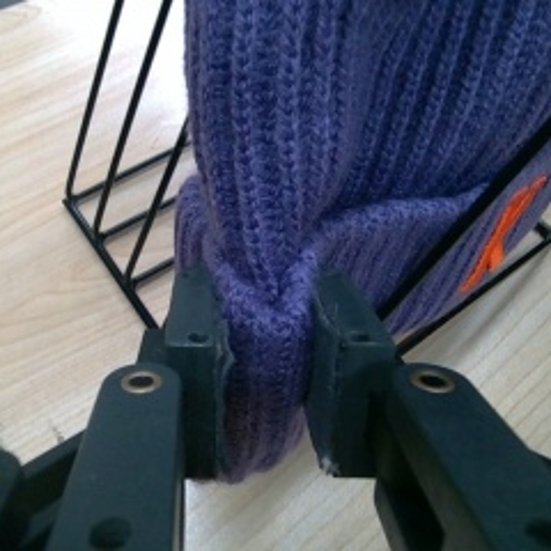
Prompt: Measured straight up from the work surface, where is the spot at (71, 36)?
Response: 0.0 inches

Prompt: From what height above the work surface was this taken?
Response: 7.9 inches

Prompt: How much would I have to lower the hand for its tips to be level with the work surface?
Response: 3.9 inches

